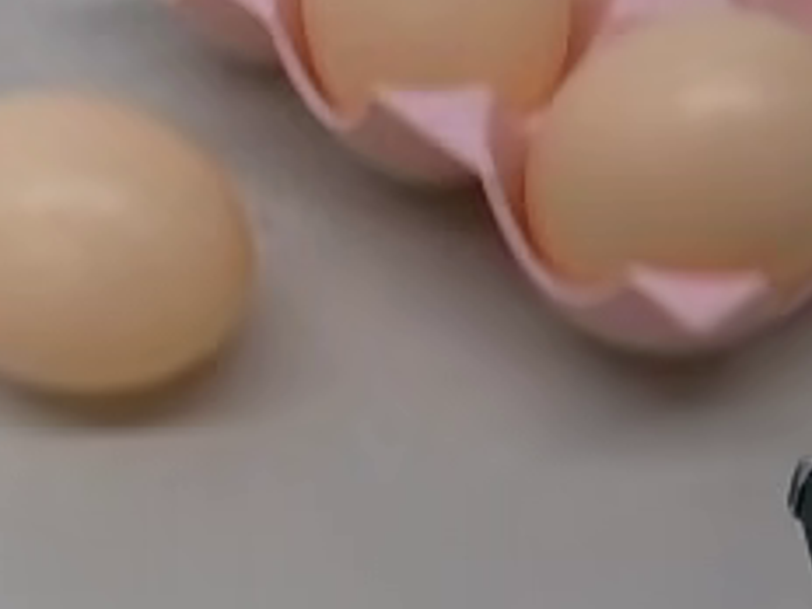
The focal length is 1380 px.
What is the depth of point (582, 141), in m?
0.169
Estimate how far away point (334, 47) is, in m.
0.196
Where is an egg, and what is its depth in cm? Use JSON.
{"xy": [78, 243], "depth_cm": 16.9}
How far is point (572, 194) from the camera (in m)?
0.170
